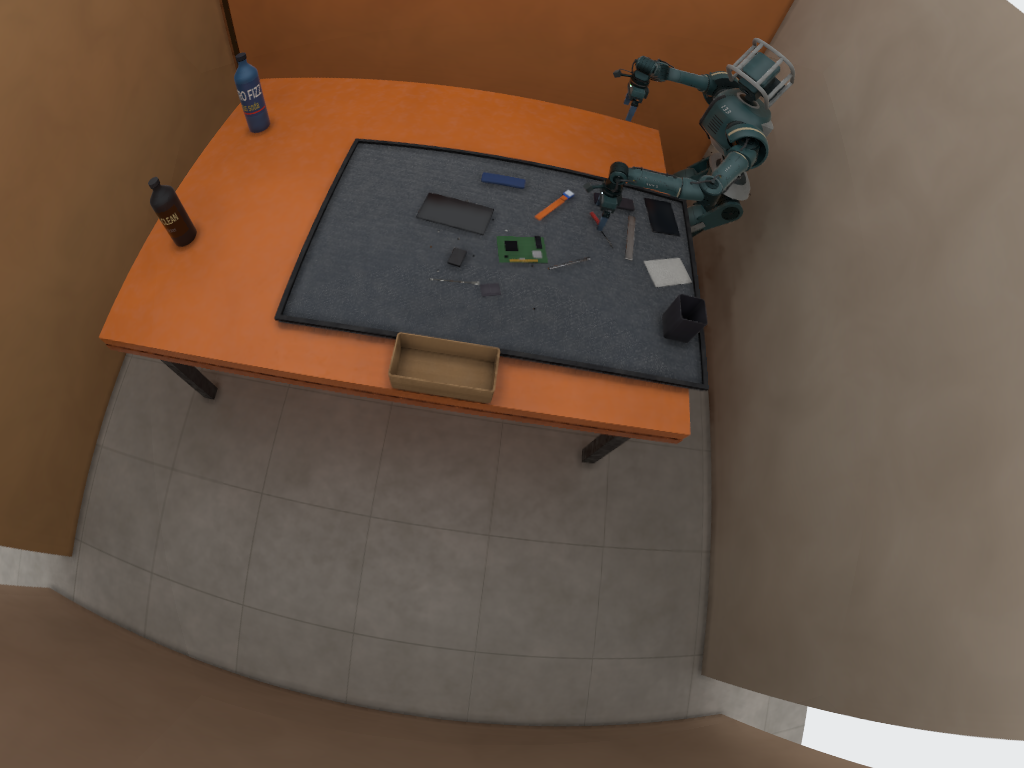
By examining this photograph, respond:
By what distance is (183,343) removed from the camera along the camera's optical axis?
1.178m

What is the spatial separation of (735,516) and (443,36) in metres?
2.842

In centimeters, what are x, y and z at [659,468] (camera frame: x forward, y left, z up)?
(206.3, -69.3, -39.7)

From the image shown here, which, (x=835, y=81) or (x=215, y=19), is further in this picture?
(x=215, y=19)

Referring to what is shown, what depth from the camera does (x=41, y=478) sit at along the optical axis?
1242mm

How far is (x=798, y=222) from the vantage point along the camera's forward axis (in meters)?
1.597

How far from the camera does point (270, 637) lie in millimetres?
1523

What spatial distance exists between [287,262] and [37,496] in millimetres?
1639

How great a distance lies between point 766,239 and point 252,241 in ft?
7.000

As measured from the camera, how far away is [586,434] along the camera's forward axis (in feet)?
6.802

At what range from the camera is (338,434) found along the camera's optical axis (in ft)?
6.233

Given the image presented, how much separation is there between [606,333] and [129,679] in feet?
6.588

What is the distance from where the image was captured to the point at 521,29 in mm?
1938

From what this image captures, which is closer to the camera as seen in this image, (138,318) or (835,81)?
(138,318)

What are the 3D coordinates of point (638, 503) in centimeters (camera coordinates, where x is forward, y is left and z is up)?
(198.5, -57.3, -54.2)

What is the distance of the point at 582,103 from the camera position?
92.71 inches

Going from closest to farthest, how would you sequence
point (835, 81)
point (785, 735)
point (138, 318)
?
point (138, 318)
point (835, 81)
point (785, 735)

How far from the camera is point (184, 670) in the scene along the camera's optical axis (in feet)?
4.049

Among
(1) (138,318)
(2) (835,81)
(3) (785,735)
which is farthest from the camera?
(3) (785,735)

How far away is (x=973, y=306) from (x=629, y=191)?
1.291 meters

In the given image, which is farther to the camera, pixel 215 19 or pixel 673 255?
pixel 215 19

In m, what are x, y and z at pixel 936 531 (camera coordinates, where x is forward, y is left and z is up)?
(0.797, -1.114, -0.387)

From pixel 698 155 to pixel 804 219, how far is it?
1283 mm
